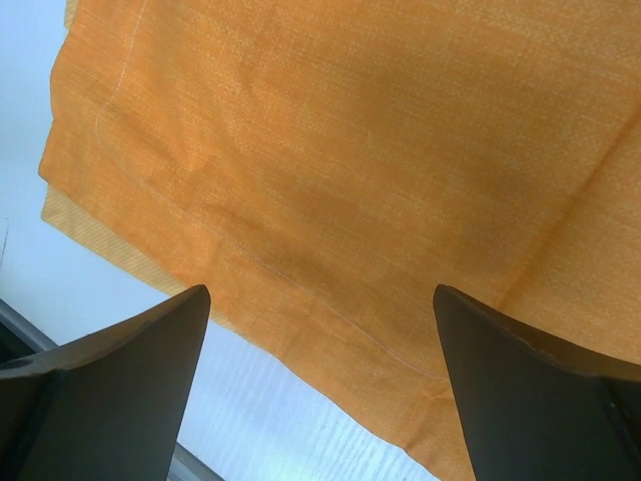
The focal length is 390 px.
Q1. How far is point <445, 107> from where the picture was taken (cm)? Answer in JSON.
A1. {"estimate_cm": 15.8}

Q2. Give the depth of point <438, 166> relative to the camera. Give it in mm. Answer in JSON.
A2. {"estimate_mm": 164}

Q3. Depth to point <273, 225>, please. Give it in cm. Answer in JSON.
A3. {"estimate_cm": 19.6}

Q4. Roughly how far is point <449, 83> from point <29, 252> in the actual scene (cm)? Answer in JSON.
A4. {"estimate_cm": 30.0}

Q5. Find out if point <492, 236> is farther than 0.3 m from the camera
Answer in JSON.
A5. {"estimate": false}

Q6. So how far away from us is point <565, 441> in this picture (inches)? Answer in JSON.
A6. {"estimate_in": 2.7}

